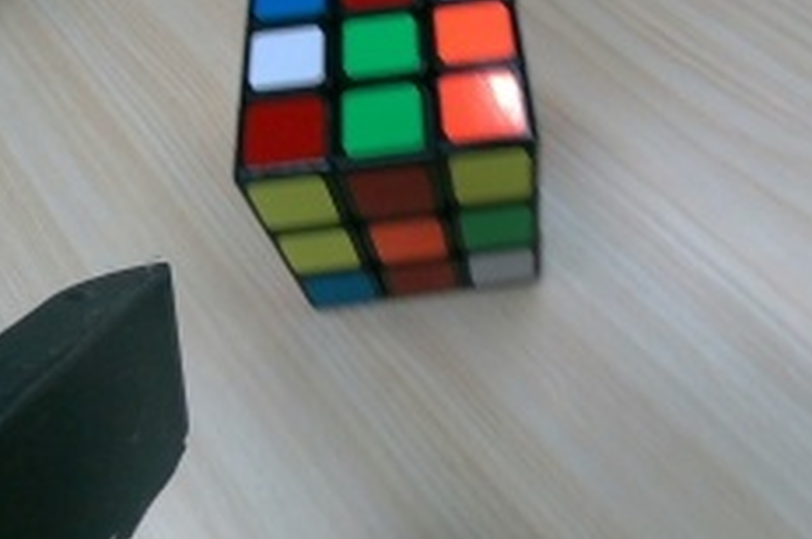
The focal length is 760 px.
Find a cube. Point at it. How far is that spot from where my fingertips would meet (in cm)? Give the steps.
Where the fingertips would meet: pixel (541, 281), depth ≈ 11.2 cm
Cube: pixel (386, 113), depth ≈ 14.0 cm
Ahead = object depth − fingertip depth = 14.0 − 11.2 = 2.8 cm
Right of the fingertips ≈ -2.6 cm
Down from the fingertips ≈ -2.9 cm
Total distance = √(ahead² + right² + down²) = √(2.8² + (-2.6)² + (-2.9)²) = 4.8 cm
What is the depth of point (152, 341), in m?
0.077
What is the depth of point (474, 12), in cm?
15.1
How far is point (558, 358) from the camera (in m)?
0.175
